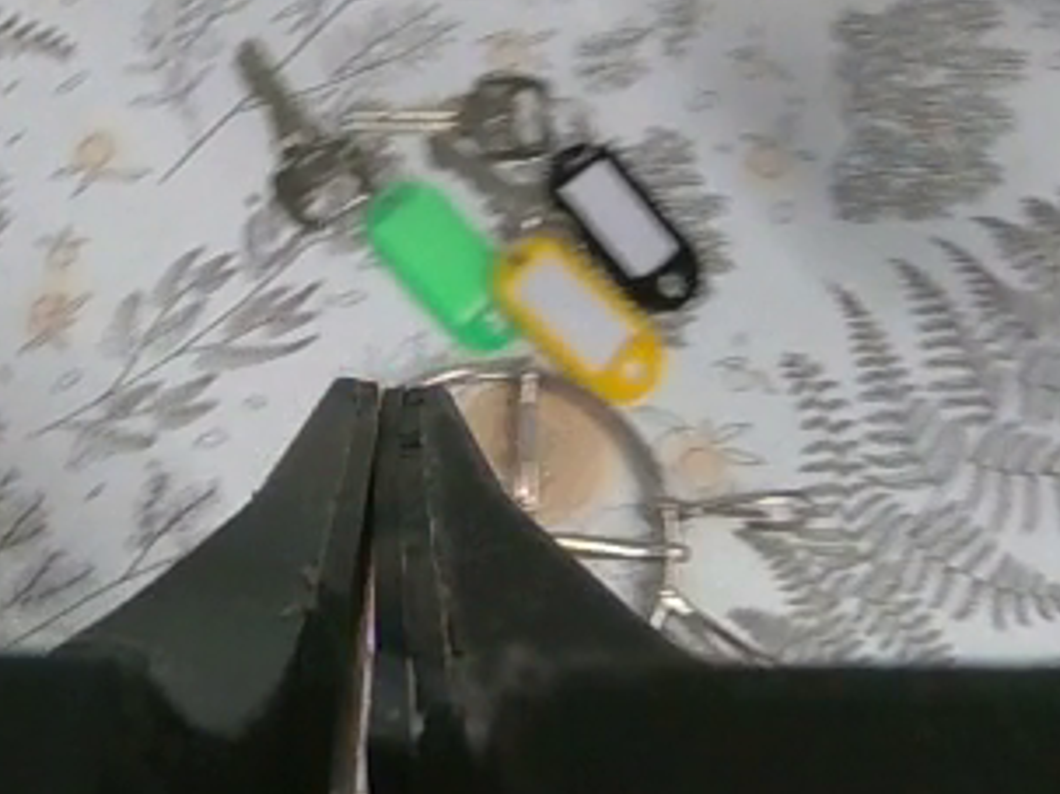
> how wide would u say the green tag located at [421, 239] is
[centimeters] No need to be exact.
2 cm
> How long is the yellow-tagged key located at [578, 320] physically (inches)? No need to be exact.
2 in
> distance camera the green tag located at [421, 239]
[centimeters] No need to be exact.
33 cm
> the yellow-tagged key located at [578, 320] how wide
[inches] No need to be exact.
1 in
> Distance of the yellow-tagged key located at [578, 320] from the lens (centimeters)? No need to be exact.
33 cm
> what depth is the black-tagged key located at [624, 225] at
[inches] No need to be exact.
13 in
